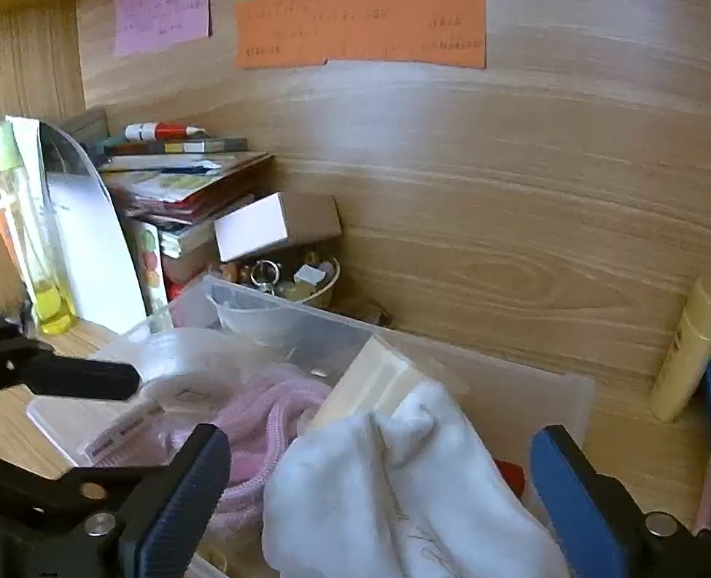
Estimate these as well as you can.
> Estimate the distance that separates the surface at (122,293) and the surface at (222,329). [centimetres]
10.4cm
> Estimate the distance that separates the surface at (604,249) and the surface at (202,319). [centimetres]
28.8cm
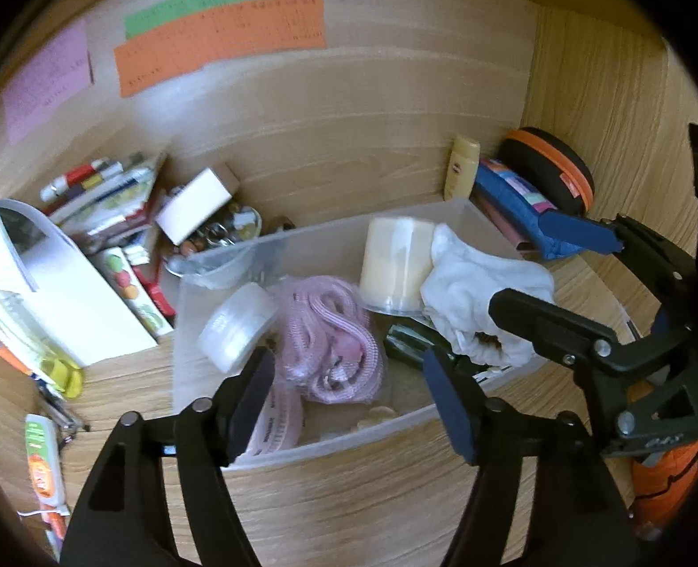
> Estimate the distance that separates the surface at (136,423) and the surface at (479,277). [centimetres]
16.1cm
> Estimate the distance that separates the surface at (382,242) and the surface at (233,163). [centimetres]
19.1cm
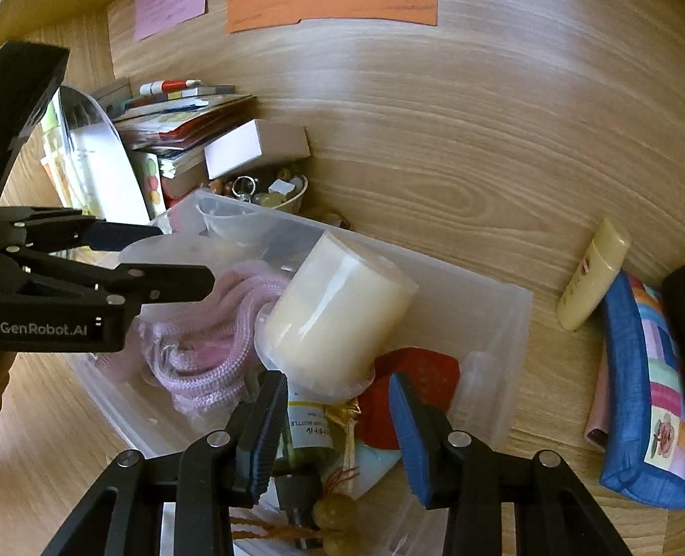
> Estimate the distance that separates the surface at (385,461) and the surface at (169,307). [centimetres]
14.4cm
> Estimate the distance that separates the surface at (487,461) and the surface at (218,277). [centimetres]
18.2cm
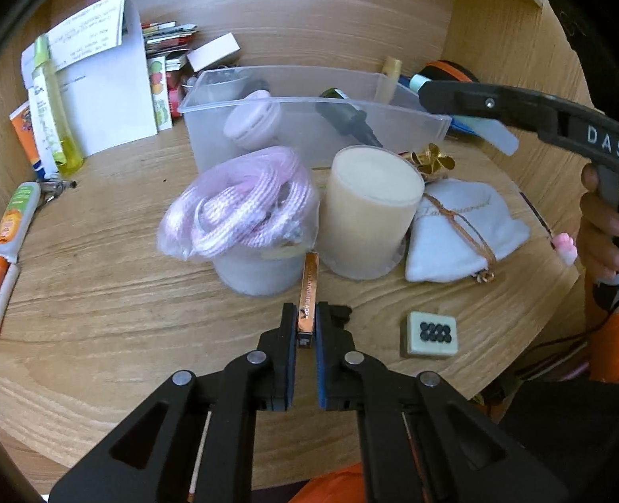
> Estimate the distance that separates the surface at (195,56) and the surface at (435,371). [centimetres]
43.6cm
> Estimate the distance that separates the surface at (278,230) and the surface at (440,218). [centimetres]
12.2cm
